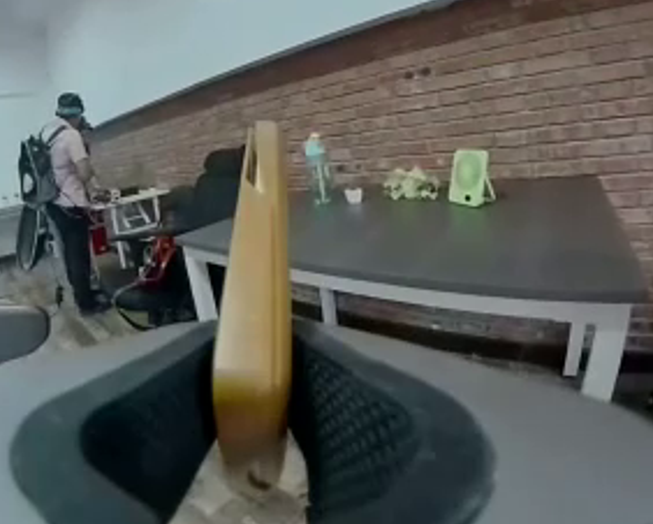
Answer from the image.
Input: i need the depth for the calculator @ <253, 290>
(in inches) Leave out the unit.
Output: 3.9
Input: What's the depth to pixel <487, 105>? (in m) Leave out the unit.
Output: 1.179
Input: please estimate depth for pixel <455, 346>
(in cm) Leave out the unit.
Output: 167.2
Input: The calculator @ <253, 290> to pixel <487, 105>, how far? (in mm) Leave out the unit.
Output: 1369
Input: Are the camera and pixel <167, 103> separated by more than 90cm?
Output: Yep.
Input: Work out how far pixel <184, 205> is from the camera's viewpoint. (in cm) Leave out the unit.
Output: 237.0
